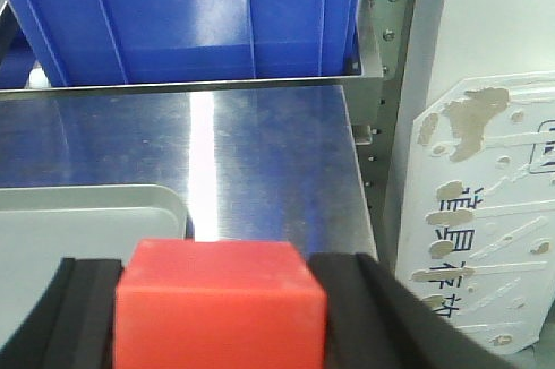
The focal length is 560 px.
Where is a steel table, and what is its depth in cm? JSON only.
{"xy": [134, 139], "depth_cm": 49.4}
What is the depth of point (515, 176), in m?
0.889
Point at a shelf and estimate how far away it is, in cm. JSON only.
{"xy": [191, 88], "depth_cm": 53.1}
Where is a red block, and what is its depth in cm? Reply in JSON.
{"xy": [215, 343], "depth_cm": 8.9}
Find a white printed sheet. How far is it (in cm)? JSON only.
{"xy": [497, 220], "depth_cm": 95.2}
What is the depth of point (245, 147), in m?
0.471
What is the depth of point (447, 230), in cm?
100.8
